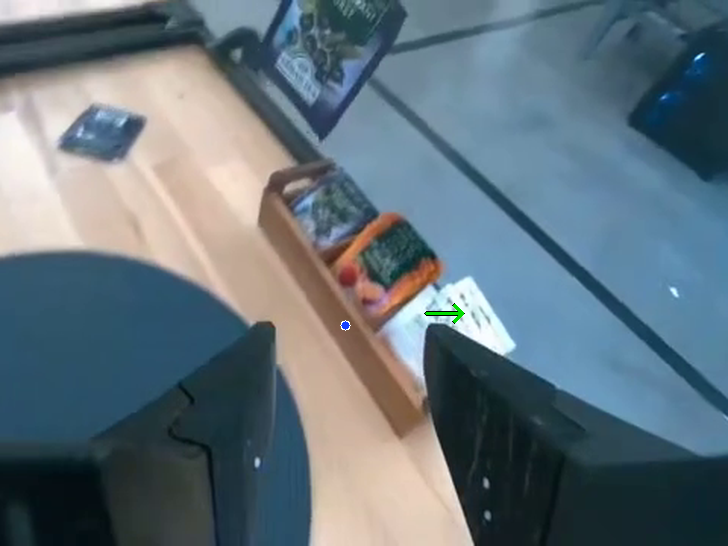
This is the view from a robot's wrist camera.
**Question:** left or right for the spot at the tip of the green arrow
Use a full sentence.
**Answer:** From the hand's current position, the spot at the tip of the green arrow is to the right.

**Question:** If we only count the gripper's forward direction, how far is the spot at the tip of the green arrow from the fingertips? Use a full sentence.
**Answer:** Depth-wise, along the approach, the spot at the tip of the green arrow lies in front of the fingers by 247 mm.

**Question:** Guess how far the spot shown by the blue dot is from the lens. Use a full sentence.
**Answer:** Seen from the camera, the spot shown by the blue dot lies at a depth of 404 mm.

